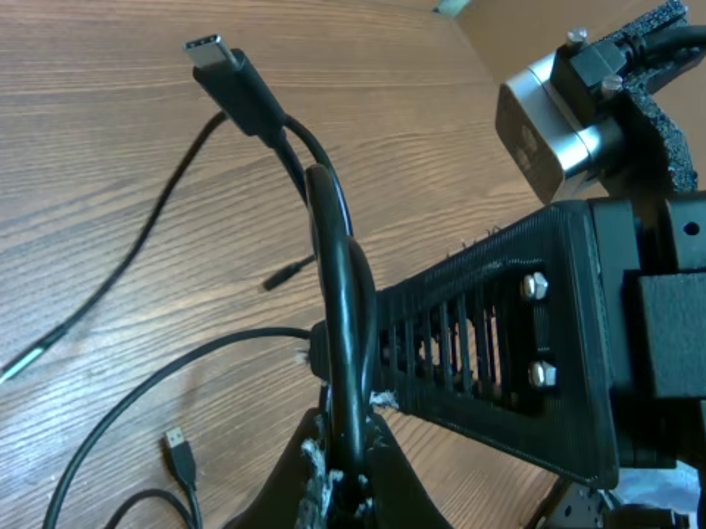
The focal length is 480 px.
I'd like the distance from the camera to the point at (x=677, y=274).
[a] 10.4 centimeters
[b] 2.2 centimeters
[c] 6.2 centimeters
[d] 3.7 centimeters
a
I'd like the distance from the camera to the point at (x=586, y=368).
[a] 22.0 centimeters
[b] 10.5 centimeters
b
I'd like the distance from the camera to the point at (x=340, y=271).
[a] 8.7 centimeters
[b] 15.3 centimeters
a
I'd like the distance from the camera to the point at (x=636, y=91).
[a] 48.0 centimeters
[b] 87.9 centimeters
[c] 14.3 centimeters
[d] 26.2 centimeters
c
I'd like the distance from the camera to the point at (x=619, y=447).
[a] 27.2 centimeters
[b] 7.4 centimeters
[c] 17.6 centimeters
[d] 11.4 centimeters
d
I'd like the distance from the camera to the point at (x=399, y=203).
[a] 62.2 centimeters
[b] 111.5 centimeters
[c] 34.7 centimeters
a
